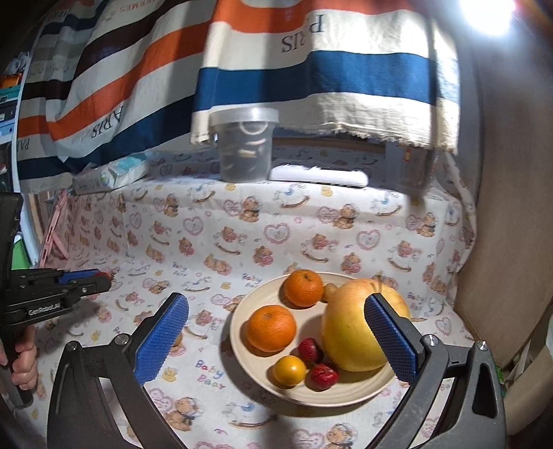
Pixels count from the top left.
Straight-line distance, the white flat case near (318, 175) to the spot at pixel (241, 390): 27.3cm.
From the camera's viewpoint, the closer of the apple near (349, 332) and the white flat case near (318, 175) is the apple.
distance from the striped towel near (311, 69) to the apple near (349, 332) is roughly 30.2cm
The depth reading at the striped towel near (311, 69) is 21.6cm.
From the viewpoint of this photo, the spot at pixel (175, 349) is 19.1cm away.
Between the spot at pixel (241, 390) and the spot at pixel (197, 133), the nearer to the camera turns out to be the spot at pixel (241, 390).
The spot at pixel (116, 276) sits 30.5cm from the camera.
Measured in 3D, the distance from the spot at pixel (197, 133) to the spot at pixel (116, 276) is 29.3cm.
